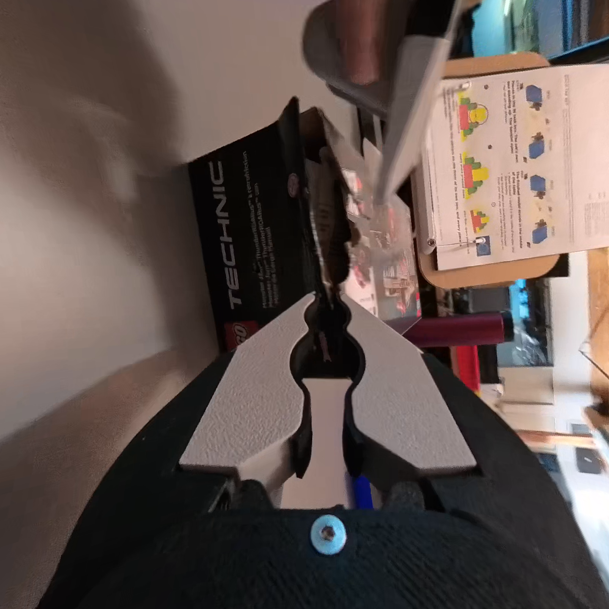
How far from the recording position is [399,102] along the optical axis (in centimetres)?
12.5

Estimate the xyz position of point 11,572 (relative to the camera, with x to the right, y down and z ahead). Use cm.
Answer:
(-10.3, 9.5, 11.1)

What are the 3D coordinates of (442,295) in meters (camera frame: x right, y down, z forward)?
(0.796, -0.048, 1.690)

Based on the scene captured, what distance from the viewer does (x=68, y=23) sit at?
153 mm

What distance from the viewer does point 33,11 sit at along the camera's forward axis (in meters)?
0.142

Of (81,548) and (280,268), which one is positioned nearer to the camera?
(81,548)

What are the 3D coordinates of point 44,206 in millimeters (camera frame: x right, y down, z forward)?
(-104, -39, 135)

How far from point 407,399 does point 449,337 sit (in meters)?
0.553

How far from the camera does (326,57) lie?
13.5 cm

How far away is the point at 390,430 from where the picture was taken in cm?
6.8

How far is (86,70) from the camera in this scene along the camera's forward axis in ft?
0.514

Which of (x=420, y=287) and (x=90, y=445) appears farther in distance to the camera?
(x=420, y=287)

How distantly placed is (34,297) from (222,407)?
4.03 inches

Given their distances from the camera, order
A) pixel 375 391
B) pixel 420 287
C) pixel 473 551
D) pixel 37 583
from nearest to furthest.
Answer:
1. pixel 473 551
2. pixel 375 391
3. pixel 37 583
4. pixel 420 287

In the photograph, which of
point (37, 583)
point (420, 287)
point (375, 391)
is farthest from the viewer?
point (420, 287)

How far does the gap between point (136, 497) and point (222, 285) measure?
148 millimetres

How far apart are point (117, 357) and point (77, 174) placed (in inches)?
3.28

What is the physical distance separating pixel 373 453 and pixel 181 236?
0.558 feet

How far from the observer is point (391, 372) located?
0.085 meters

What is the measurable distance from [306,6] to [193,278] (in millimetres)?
405

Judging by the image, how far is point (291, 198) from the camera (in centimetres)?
16.3

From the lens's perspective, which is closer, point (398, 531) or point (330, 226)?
point (398, 531)

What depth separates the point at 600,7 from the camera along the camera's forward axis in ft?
16.028
